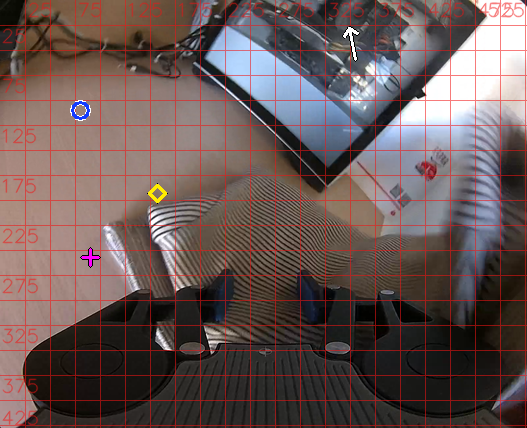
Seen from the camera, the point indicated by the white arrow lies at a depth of 27.5 centimetres.
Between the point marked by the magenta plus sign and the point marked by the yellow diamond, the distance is 8.2 centimetres.
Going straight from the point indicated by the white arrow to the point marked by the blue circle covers 37.7 centimetres.
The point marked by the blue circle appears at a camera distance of 18.1 centimetres.
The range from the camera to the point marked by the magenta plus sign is 12.1 centimetres.
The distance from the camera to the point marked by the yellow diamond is 18.7 centimetres.
